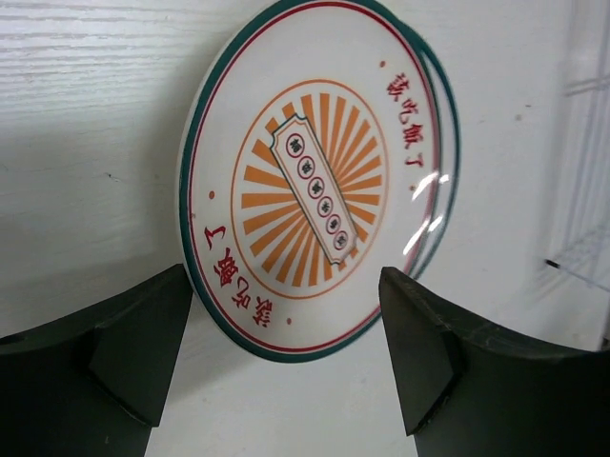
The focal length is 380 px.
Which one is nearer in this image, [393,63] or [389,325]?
[389,325]

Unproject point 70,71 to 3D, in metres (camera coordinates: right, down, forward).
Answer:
(-0.084, -0.059, 0.136)

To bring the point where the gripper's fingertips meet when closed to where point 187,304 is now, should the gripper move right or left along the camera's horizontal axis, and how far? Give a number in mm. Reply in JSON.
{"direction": "left", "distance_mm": 37}

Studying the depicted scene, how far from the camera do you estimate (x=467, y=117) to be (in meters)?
0.281

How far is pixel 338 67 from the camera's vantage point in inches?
7.27

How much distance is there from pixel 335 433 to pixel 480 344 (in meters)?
0.258

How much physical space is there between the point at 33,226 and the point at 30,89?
50mm

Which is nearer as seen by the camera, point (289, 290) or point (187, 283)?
point (187, 283)

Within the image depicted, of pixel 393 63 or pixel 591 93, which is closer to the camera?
pixel 393 63

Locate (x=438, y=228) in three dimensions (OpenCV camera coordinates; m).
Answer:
(0.109, -0.002, 0.289)

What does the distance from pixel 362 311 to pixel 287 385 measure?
6.9cm

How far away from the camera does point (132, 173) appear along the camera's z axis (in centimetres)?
15.7

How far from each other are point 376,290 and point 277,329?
80 mm

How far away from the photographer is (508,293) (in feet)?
1.337

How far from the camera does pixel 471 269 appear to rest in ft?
1.131

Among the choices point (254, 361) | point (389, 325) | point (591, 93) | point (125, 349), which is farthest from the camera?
point (591, 93)

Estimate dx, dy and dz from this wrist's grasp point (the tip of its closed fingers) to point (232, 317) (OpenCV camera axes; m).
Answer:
(-0.025, 0.023, 0.024)

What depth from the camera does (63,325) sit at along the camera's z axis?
8.6 centimetres

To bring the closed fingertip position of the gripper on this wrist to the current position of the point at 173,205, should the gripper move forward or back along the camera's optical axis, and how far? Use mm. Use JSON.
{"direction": "forward", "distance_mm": 22}

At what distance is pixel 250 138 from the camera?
16.6 centimetres

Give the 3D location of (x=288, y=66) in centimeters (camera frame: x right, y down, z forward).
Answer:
(-0.4, -7.5, 16.8)

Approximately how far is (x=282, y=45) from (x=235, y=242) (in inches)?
3.52

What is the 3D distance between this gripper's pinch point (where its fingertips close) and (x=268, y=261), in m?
0.040

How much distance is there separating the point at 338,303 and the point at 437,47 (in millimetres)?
178

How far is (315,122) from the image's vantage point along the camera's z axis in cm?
18.7

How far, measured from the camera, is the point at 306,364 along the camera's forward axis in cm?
24.9

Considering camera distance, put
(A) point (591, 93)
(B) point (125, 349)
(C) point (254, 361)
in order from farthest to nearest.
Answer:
(A) point (591, 93) → (C) point (254, 361) → (B) point (125, 349)
